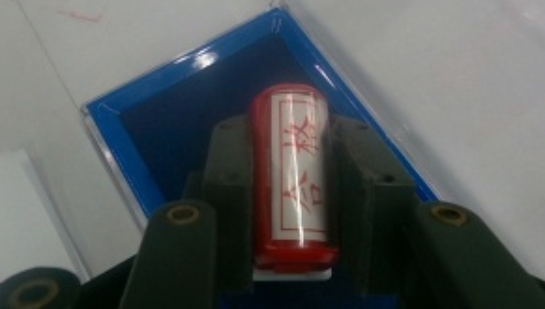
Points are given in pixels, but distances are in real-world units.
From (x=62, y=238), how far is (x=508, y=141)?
0.170 metres

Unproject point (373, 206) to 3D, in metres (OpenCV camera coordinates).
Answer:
(0.018, 0.009, 0.076)

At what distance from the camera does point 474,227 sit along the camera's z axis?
0.070 meters

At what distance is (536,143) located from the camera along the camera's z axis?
0.165 metres

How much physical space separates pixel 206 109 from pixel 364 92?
0.066m

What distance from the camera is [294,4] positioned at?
0.583 feet

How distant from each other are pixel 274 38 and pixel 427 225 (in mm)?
103

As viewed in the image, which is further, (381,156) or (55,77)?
(55,77)

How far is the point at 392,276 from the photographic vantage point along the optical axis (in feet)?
0.259

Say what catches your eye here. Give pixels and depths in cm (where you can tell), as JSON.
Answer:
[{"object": "clear plastic case", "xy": [167, 117]}, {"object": "red cylindrical stamp", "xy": [291, 176], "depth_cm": 9.0}]

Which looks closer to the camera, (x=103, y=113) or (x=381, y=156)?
(x=381, y=156)

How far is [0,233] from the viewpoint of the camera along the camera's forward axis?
0.445 feet

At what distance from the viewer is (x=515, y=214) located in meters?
0.155

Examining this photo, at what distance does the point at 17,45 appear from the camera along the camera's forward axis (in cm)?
16.1

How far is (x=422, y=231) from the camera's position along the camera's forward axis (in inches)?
2.71

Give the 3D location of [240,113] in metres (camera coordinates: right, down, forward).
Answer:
(-0.011, -0.015, 0.142)

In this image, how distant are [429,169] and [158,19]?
0.126 m

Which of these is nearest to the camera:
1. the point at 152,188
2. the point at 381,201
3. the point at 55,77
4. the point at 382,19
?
the point at 381,201
